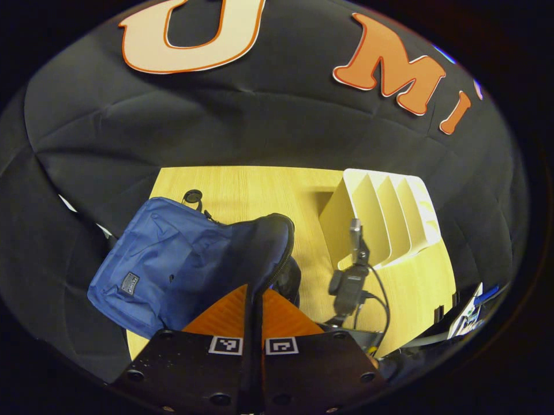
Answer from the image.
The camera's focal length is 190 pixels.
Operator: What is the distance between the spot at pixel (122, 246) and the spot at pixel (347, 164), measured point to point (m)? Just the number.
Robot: 0.744
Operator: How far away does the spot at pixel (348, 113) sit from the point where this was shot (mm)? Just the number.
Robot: 427
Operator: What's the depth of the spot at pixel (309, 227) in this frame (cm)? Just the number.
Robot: 53.0
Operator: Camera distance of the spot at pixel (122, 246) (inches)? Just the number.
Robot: 9.9
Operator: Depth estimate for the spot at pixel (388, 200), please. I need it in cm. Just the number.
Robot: 48.6
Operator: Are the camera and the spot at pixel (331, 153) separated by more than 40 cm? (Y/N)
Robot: Y
